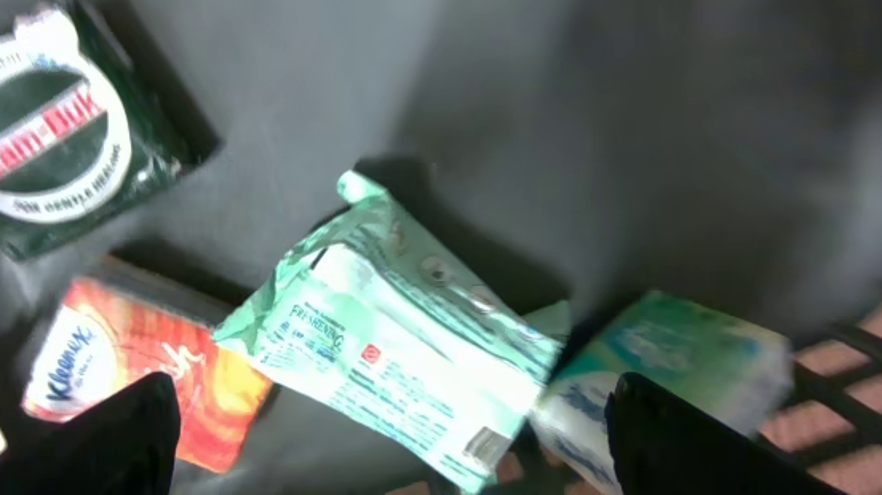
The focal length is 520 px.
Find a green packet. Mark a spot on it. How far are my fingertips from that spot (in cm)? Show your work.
Where the fingertips would meet: at (384, 404), depth ≈ 9.5 cm
Green packet: at (373, 326), depth ≈ 16.3 cm
Forward = object depth − fingertip depth = 16.3 − 9.5 = 6.8 cm
Right of the fingertips ≈ -0.4 cm
Down from the fingertips ≈ -0.1 cm
Straight-line distance = √(forward² + right² + down²) = √(6.8² + (-0.4)² + (-0.1)²) = 6.8 cm
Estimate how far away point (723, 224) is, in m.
0.210
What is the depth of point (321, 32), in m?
0.182
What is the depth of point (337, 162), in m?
0.191
